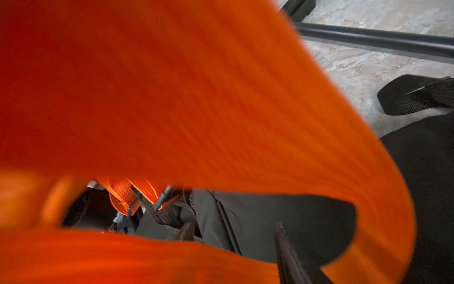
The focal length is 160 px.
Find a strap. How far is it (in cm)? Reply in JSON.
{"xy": [413, 93], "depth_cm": 19.2}
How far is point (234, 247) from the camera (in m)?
0.15
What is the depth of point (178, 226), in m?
0.20
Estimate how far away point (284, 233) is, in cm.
8.2
